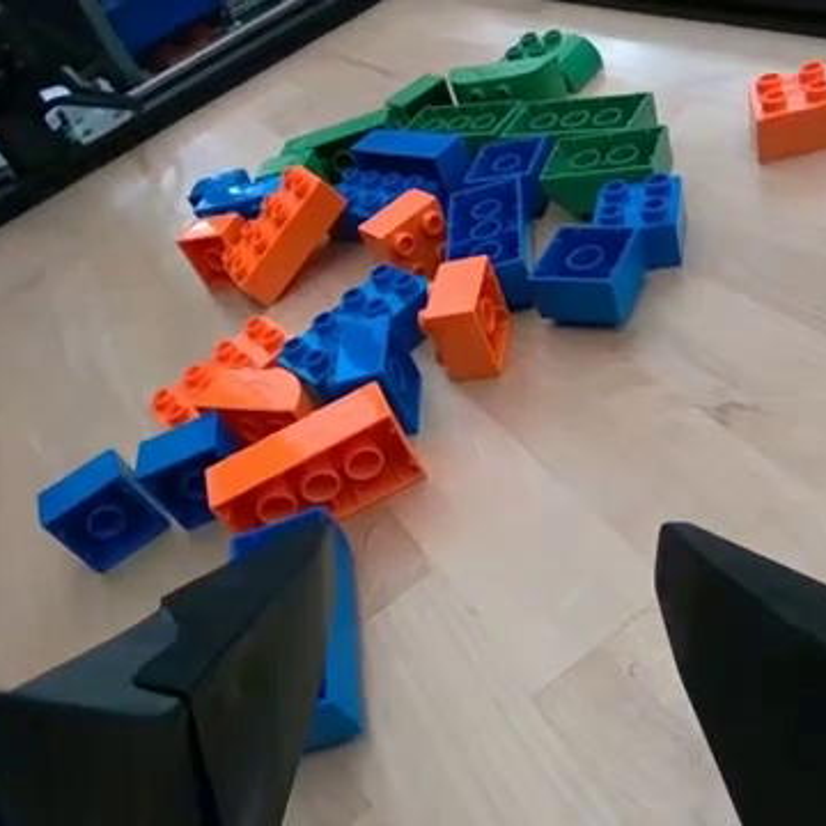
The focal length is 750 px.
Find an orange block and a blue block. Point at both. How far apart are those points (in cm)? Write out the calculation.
Orange block: at (336, 460), depth ≈ 24.0 cm
Blue block: at (102, 517), depth ≈ 26.8 cm
Gap across the image ≈ 9.1 cm
Depth gap = 26.8 - 24.0 = 2.8 cm
Total distance = sqrt(gap across the image^2 + depth gap^2) = sqrt(9.1^2 + 2.8^2) = 9.5 cm
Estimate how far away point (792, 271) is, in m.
0.258
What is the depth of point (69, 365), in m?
0.401
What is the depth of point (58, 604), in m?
0.273
